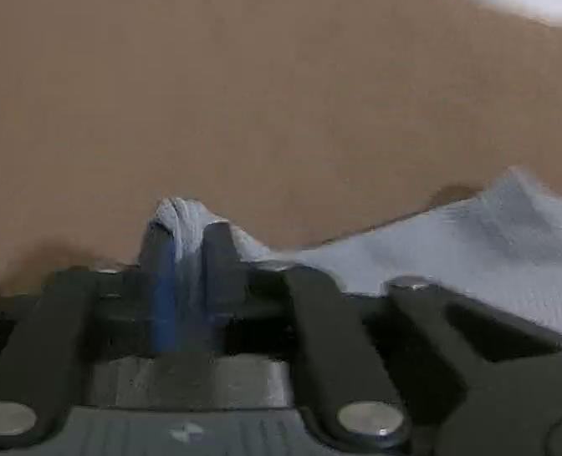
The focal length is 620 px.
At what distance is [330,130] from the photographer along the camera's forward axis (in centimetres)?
35.6

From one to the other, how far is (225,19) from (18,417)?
1.341 ft

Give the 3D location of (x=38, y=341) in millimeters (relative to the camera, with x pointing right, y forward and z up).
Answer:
(-31, 78, -16)

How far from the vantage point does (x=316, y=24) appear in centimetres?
43.5

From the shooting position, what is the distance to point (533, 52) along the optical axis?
427 millimetres

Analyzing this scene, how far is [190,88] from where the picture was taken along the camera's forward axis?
375 mm

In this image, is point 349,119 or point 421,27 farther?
point 421,27

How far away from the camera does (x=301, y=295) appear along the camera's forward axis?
10.0cm

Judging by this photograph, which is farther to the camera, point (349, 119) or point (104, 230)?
point (349, 119)

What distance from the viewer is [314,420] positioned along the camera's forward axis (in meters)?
0.069

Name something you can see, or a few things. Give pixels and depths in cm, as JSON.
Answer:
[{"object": "brown table", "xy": [217, 95], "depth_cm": 37.1}]

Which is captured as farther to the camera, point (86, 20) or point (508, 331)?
point (86, 20)

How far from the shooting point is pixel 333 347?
8.3 centimetres

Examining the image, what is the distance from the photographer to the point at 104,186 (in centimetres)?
31.6

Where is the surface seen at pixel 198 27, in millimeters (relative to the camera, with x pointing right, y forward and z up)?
(-57, 424, 142)

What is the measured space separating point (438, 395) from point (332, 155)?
27.0cm

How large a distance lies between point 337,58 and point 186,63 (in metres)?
0.101

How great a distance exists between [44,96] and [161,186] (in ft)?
0.369
